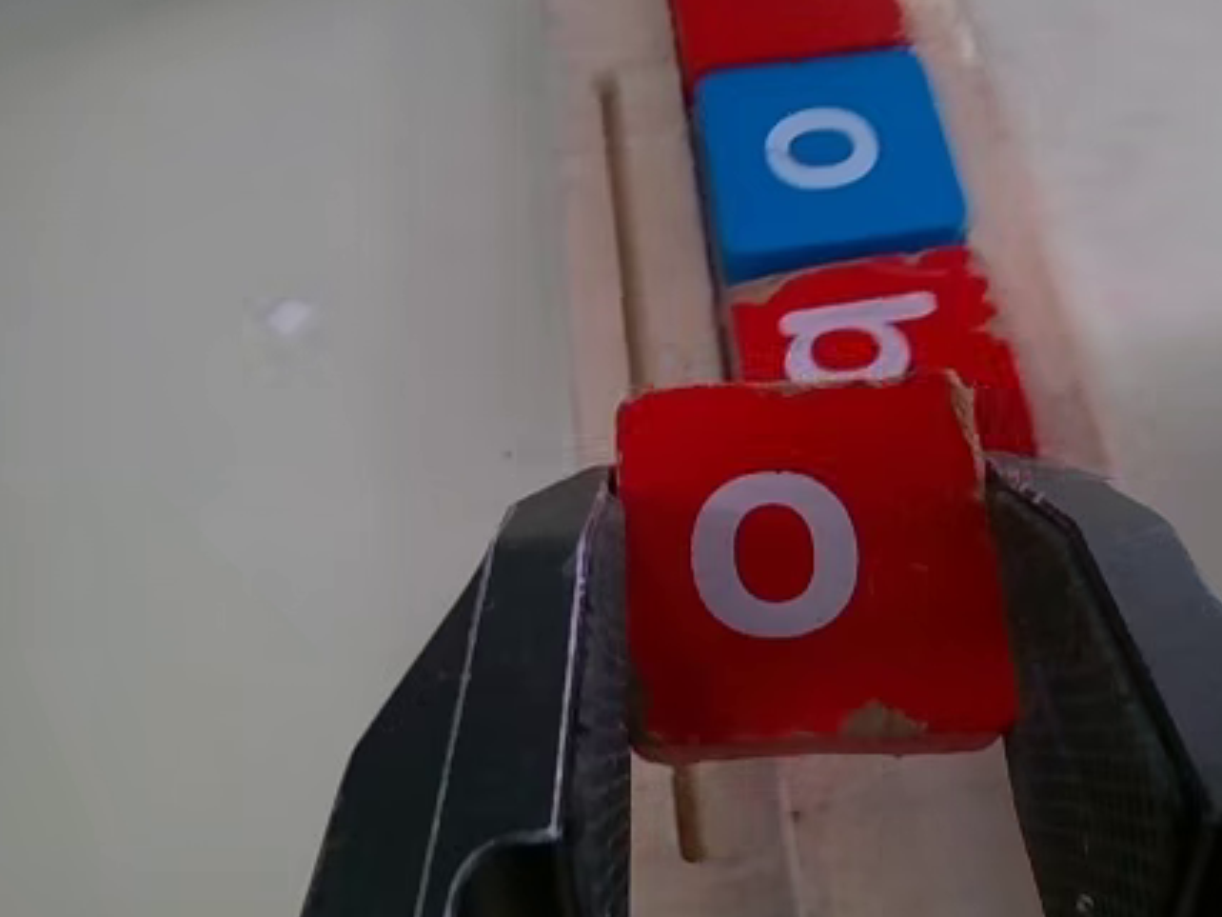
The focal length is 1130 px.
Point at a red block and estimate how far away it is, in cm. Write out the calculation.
Pixel: (809, 555)
Edge pixels: (806, 390), (825, 749)
Apparent span = √((825 − 806)² + (749 − 390)²) = 360 px
Real span ≈ 2.9 cm
Distance from the camera = focal length × real span ÷ apparent span = 1130 × 2.9 ÷ 360 = 9.1 cm
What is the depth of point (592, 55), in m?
0.160
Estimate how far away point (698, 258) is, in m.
0.139
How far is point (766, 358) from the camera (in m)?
0.124
